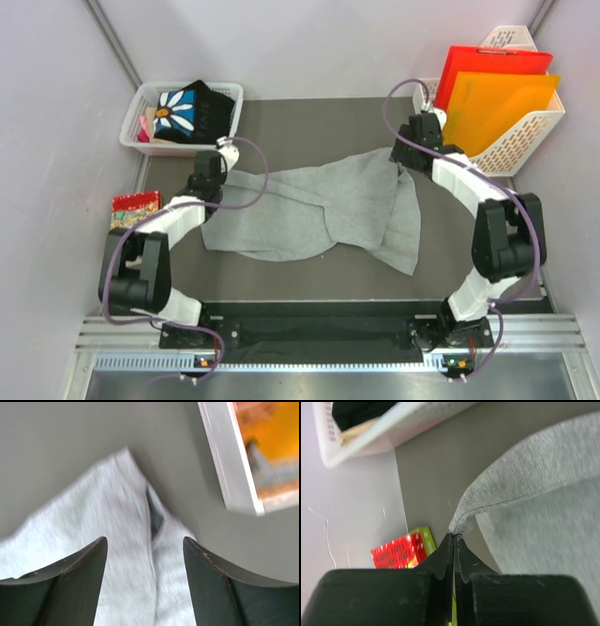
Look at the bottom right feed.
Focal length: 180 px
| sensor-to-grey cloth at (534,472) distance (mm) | 182 |
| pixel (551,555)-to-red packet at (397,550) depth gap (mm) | 103 |
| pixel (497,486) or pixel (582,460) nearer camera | pixel (582,460) |
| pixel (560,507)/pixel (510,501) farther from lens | pixel (510,501) |
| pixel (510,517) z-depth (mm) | 207 |
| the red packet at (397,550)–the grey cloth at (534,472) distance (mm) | 222 |
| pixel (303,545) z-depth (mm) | 284 |
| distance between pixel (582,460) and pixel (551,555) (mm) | 92 |
